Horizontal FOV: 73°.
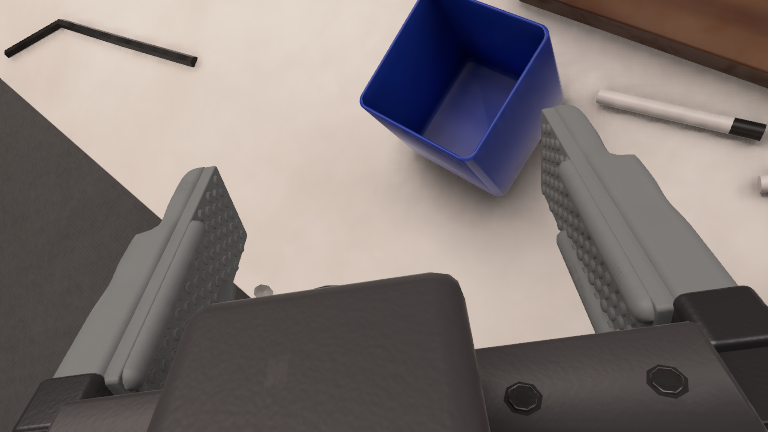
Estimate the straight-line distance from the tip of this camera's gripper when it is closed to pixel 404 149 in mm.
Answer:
414

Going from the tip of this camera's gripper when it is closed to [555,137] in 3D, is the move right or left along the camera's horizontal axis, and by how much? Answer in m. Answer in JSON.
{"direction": "right", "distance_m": 0.045}

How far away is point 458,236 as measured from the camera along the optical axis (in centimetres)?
52.3

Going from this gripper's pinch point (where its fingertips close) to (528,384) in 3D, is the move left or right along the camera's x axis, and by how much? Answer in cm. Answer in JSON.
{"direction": "right", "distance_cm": 1.9}

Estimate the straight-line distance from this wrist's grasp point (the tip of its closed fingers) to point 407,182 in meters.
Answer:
0.40

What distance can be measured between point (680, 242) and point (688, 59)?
45.1 centimetres

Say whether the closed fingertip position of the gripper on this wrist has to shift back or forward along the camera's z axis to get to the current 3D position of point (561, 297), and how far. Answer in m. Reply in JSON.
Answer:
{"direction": "forward", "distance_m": 0.314}

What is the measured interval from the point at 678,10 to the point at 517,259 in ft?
0.85

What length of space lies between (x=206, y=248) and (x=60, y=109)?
2.823 feet

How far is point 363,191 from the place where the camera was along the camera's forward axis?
0.58 m

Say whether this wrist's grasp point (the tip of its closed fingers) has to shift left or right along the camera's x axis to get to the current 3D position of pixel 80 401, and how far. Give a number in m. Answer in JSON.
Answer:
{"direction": "left", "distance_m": 0.046}

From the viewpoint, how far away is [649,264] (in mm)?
93

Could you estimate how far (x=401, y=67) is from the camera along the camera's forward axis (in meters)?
0.47

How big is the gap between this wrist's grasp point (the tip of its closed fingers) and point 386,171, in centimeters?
41.4

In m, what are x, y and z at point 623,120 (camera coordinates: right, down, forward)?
(0.222, -0.088, 0.479)

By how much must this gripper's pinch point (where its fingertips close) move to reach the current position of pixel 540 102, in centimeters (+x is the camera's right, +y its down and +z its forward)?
(13.6, -8.6, 29.0)

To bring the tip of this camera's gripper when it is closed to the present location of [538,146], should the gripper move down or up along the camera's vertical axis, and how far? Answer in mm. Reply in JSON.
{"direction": "up", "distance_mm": 56}

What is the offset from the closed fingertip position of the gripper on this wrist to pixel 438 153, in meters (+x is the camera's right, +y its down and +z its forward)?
(0.047, -0.041, 0.280)

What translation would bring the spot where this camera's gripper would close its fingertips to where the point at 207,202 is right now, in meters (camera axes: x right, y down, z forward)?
(-0.049, 0.008, -0.014)

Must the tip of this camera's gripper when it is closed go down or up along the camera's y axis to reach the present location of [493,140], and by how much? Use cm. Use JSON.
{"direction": "up", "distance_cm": 4.7}
